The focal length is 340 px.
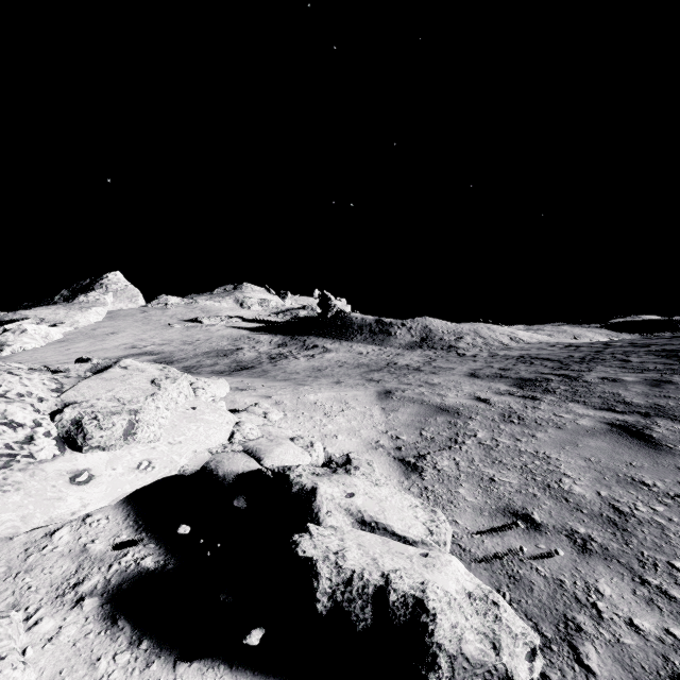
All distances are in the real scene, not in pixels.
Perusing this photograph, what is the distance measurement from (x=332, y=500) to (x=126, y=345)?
27.6m

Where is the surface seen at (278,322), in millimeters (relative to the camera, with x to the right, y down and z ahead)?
(-7878, -2261, 43844)

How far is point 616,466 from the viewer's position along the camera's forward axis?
12.0 feet

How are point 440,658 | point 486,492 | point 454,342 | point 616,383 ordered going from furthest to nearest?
point 454,342 > point 616,383 > point 486,492 > point 440,658

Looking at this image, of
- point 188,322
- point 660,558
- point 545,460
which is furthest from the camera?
point 188,322

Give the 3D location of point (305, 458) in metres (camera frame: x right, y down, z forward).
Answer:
(-0.32, 1.09, 3.12)

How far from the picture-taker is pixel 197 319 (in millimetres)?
37750

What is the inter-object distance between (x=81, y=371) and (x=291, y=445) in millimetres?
2062

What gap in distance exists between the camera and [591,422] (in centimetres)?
501

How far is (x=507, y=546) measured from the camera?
2.59 metres

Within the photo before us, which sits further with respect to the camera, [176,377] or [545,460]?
[545,460]

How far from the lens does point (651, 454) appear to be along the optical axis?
3889mm

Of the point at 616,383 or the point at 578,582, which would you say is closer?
the point at 578,582

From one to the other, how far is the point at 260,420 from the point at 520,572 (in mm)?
2716

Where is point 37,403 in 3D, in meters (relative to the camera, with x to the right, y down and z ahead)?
(-1.99, 0.42, 2.24)

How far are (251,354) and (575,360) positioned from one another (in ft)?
62.0

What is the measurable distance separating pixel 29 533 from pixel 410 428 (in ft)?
14.2

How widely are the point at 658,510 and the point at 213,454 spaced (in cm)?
381

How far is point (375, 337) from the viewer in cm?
2808

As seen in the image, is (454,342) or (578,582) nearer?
(578,582)

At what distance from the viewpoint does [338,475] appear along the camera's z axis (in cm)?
256

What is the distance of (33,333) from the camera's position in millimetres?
23891

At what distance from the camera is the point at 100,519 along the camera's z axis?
2.35 m
